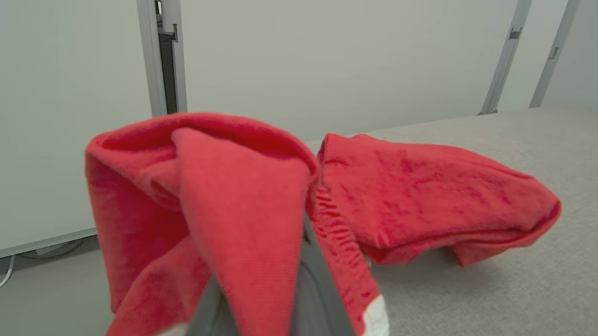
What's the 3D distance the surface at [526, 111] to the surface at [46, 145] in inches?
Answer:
38.3 inches
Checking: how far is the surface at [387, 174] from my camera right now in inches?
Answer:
10.4 inches
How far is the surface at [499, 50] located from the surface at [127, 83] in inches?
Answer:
43.1 inches
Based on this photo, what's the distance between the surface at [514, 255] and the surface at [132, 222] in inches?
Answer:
12.6 inches
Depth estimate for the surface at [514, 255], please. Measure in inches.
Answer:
12.1 inches
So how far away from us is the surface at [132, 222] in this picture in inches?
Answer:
4.6 inches
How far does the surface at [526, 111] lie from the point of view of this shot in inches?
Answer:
29.4 inches
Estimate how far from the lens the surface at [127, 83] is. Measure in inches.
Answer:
24.6 inches
